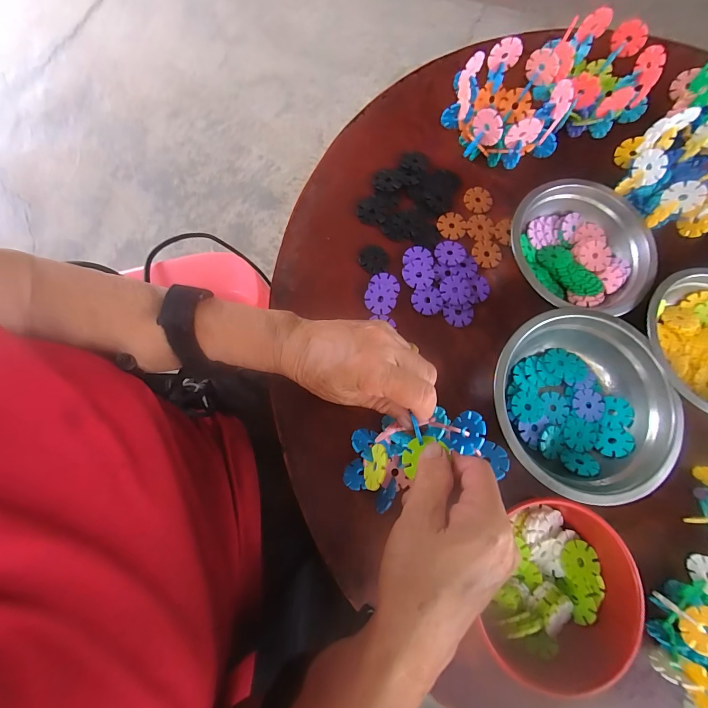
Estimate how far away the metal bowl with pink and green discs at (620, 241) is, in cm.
34.8
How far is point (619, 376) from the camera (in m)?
0.287
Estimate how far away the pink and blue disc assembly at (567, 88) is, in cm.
36.4
